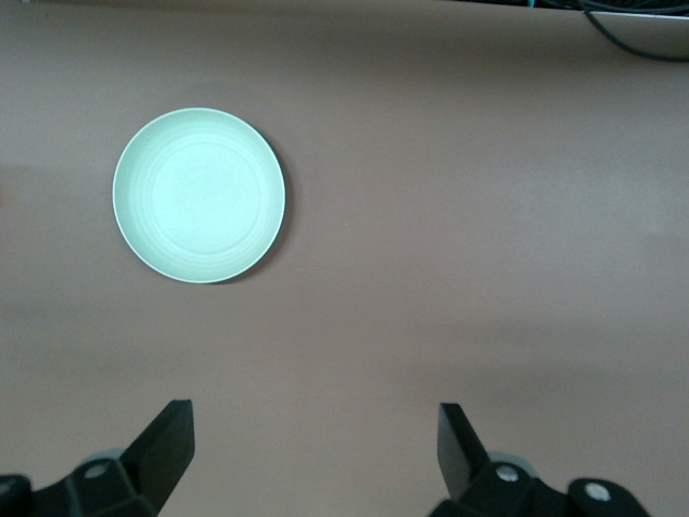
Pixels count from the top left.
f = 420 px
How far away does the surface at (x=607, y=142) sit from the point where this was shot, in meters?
0.557 meters
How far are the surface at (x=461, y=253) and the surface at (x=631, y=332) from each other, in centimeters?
26.0 centimeters
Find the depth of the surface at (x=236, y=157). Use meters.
0.557 meters
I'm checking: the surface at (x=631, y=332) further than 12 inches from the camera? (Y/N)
Y
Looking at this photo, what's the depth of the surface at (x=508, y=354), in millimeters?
570 millimeters
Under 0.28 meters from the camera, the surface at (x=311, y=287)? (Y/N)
N
